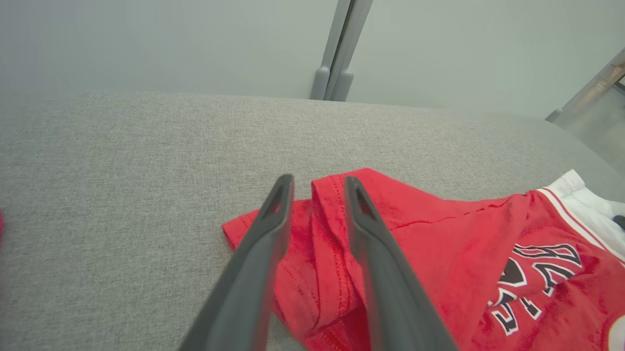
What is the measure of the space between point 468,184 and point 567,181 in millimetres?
126

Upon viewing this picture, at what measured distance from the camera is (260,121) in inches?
11.00

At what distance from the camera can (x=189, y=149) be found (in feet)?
0.740

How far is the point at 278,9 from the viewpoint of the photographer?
540 mm

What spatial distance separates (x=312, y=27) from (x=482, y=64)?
1.833 feet

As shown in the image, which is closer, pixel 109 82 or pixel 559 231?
pixel 559 231

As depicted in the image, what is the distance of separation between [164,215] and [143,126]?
0.105 meters

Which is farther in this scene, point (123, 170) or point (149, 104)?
point (149, 104)

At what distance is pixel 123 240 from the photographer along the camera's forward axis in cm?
16.4

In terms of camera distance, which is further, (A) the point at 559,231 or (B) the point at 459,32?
(B) the point at 459,32

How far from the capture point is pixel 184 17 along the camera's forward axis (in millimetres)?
508

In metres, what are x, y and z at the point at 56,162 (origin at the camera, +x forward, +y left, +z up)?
(0.188, 0.197, 0.010)

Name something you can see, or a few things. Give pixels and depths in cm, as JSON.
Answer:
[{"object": "post", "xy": [337, 69], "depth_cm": 69.7}, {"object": "garment", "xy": [448, 242], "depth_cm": 16.6}]

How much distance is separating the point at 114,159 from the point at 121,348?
0.139m

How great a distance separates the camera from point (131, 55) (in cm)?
53.7

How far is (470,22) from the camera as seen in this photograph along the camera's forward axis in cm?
66.0

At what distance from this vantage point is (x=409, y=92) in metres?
0.803

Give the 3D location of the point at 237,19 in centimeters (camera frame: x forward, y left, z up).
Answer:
(53.5, 16.0, 33.6)
